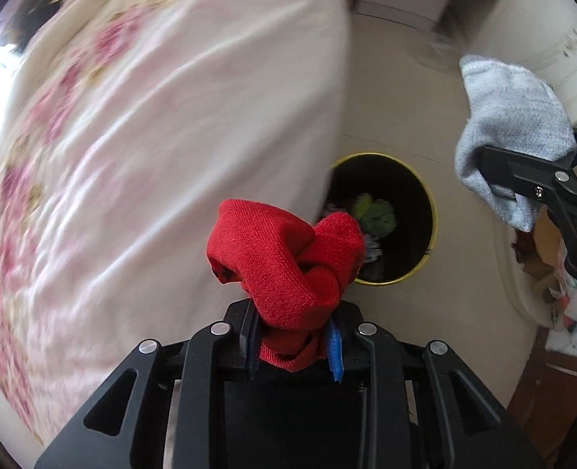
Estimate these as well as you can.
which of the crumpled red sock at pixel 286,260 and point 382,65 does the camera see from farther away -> Point 382,65.
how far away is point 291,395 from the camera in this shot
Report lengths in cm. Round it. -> Roughly 14 cm.
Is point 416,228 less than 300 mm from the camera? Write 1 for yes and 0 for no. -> 0
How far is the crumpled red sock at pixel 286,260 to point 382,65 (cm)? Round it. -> Roughly 95 cm.
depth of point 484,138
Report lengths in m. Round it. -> Roughly 0.07 m.
